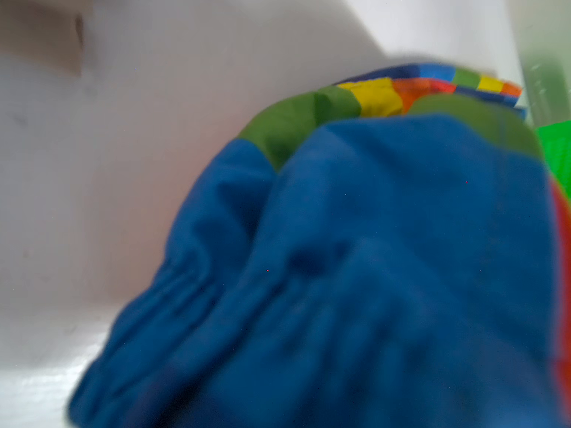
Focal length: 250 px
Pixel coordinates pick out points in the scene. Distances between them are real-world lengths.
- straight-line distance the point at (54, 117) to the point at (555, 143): 0.60 m
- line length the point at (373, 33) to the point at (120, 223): 0.19 m
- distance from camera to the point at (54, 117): 0.08 m
